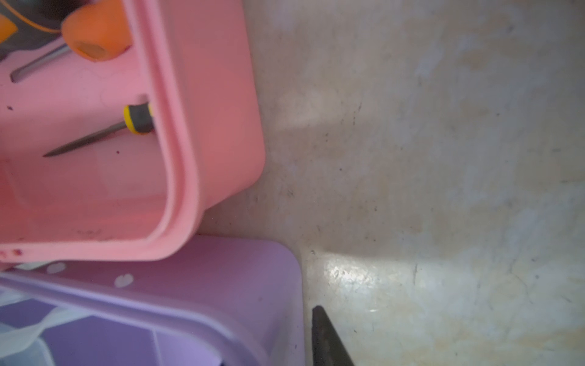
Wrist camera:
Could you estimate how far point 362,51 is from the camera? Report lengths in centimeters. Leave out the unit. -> 9.4
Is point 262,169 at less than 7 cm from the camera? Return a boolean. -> false
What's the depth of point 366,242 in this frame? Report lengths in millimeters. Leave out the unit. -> 113
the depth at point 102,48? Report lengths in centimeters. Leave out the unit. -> 11.3
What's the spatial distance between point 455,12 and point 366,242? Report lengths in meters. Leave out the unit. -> 0.102
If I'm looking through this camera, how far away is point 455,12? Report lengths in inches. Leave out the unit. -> 3.2
